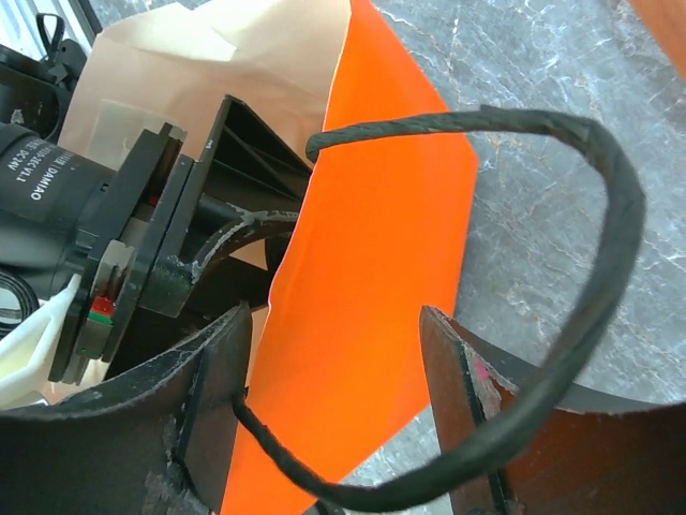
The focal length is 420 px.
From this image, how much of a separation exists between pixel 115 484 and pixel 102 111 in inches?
7.99

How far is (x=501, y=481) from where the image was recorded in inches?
3.04

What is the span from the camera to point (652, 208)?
0.35m

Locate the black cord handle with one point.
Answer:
(601, 247)

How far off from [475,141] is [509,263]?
0.12 meters

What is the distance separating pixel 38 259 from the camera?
14.1 centimetres

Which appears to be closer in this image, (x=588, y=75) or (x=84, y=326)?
(x=84, y=326)

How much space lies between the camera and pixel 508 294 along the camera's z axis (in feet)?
1.24

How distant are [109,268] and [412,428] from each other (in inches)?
13.93

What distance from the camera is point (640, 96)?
34.7 centimetres

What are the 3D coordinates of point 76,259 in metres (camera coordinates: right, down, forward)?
(-0.089, 0.000, 0.140)

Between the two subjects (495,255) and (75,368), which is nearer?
(75,368)

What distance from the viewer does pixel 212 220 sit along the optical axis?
14.0 cm

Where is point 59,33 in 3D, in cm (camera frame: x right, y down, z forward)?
(-32.4, -25.9, 47.8)

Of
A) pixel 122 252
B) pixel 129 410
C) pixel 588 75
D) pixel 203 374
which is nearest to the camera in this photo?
pixel 129 410

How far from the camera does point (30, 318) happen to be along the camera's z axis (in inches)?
4.62

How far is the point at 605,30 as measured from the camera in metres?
0.35

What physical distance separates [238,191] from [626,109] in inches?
13.73
